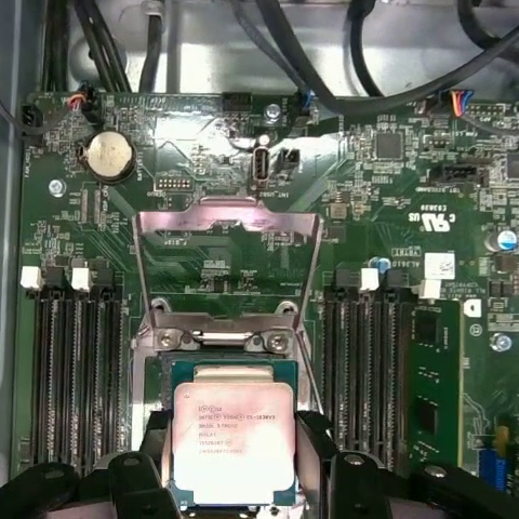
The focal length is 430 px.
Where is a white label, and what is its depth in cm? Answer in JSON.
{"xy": [440, 264], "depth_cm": 18.6}
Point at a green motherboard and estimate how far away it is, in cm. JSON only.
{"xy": [433, 370], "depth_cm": 16.2}
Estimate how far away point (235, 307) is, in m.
0.186
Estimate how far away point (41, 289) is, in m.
0.177
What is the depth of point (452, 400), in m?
0.153
